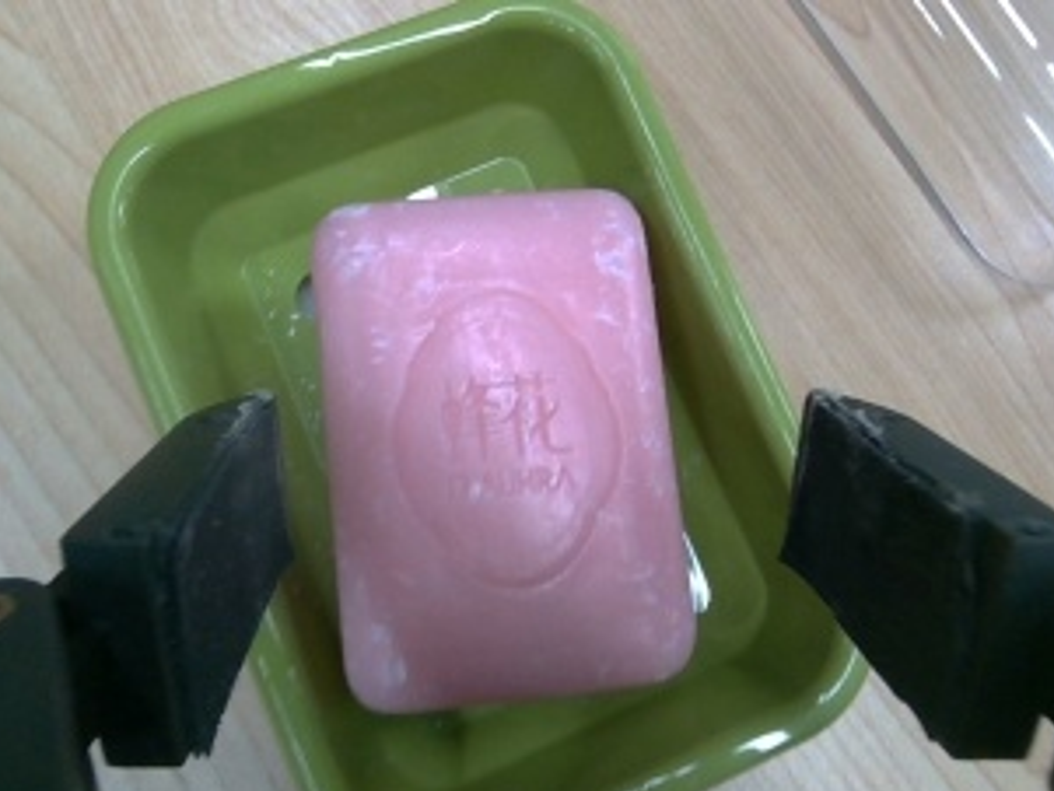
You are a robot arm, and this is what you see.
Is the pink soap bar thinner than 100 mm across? yep
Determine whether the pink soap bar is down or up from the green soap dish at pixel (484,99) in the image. down
